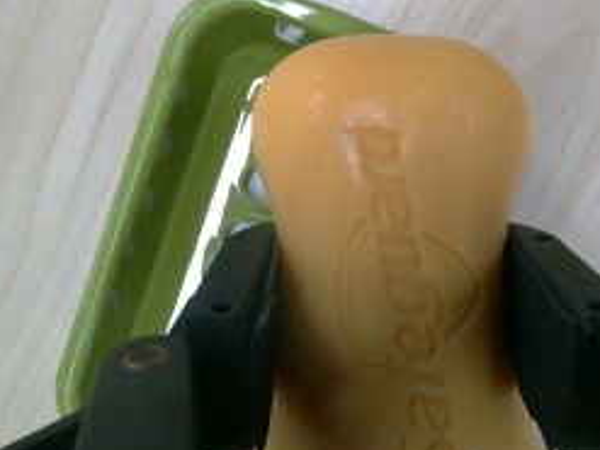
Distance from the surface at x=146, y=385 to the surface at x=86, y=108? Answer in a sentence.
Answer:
A string stretched from the surface at x=86, y=108 to the surface at x=146, y=385 would measure 12.8 cm.
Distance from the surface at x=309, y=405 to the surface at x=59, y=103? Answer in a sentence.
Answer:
A string stretched from the surface at x=59, y=103 to the surface at x=309, y=405 would measure 13.1 cm.
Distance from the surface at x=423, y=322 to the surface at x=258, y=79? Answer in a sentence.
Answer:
A string stretched from the surface at x=258, y=79 to the surface at x=423, y=322 would measure 9.8 cm.
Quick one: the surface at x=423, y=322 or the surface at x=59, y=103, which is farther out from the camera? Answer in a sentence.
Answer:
Of the surface at x=59, y=103 and the surface at x=423, y=322, the more distant from the viewpoint is the surface at x=59, y=103.
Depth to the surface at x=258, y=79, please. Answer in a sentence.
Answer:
The surface at x=258, y=79 appears at a camera distance of 15.4 cm.
